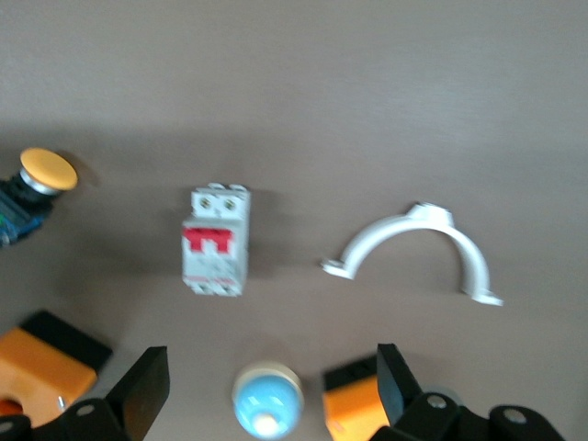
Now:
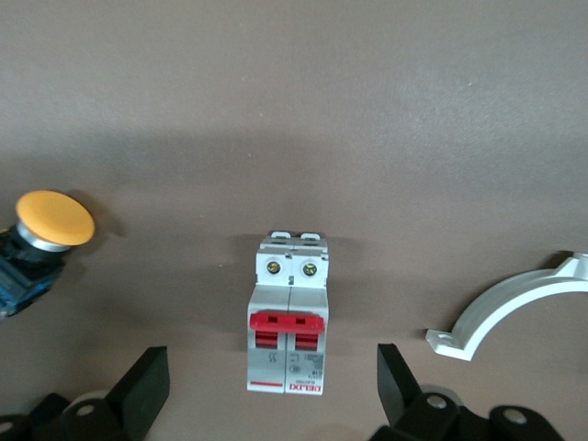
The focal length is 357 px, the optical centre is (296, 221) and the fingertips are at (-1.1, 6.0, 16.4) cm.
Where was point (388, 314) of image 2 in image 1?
[295, 248]
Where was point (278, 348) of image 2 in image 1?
[205, 254]
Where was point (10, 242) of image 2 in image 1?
[14, 184]
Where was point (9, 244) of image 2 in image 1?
[13, 186]
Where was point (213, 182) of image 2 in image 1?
[167, 147]
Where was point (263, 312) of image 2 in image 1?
[192, 227]
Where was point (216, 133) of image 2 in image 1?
[170, 112]
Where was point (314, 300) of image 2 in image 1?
[230, 224]
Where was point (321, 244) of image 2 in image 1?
[242, 191]
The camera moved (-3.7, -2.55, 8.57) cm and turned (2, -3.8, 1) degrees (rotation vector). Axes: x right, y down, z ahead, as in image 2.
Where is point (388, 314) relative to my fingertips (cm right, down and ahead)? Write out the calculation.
Match in image 1: (295, 248)
Lens distortion: small
With the camera's turn undone = (295, 248) rotated by (-2, 3.8, -1) degrees = (319, 260)
Parallax in x = 319 - 388 = -69 px
Pixels from centre = 319 - 296 = 23 px
Depth = (focal length * move right - pixels from centre * move ahead) / parallax = (357 * (-3.7) - 23 * 8.57) / (-69) = (-1320.9 - 197.11) / (-69) = -1518.01 / (-69) = 22.0 cm
Right of the camera = (x - centre x) * depth / focal length = (388 - 296) * 22.0 / 357 = 5.7 cm
Down from the camera = (y - centre y) * depth / focal length = (314 - 221) * 22.0 / 357 = 5.7 cm
From the fingertips = (right, down, depth) - fingertips = (5.7, 5.7, 22.0) - (-1.1, 6.0, 16.4) = (6.8, -0.3, 5.6) cm
Is that point where the fingertips would close? no
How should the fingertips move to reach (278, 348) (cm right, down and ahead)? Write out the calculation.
Match in image 1: (205, 254)
Lens distortion: small
With the camera's turn undone = (205, 254) rotated by (-2, 3.8, -1) degrees = (230, 267)
Parallax in y = 267 - 348 = -81 px
Pixels from centre = 267 - 221 = 46 px
Depth = (focal length * move down - pixels from centre * move ahead) / parallax = (357 * (-2.55) - 46 * 8.57) / (-81) = (-910.35 - 394.22) / (-81) = -1304.57 / (-81) = 16.1 cm
Right of the camera = (x - centre x) * depth / focal length = (278 - 296) * 16.1 / 357 = -0.8 cm
Down from the camera = (y - centre y) * depth / focal length = (348 - 221) * 16.1 / 357 = 5.7 cm
From the fingertips = (right, down, depth) - fingertips = (-0.8, 5.7, 16.1) - (-1.1, 6.0, 16.4) = (0.3, -0.3, -0.3) cm
Is that point where the fingertips would close? yes
